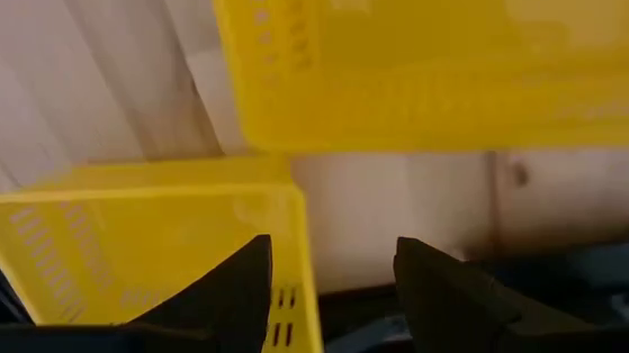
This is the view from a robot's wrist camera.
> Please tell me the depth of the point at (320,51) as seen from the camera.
17.5 centimetres
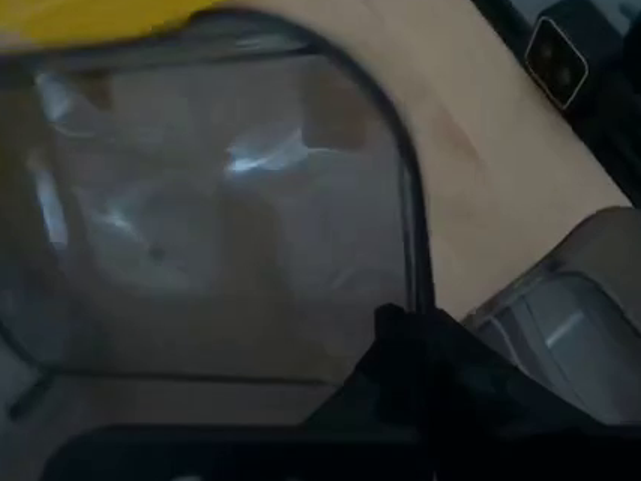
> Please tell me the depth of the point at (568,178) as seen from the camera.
27.9 centimetres
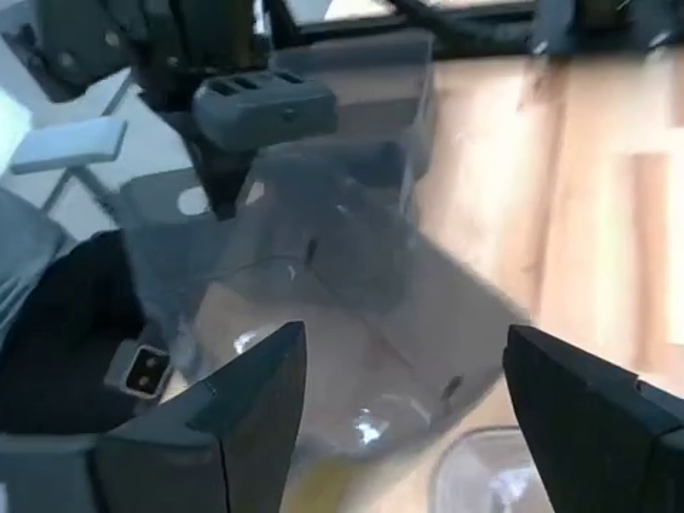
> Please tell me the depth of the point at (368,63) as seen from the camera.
50.3 centimetres
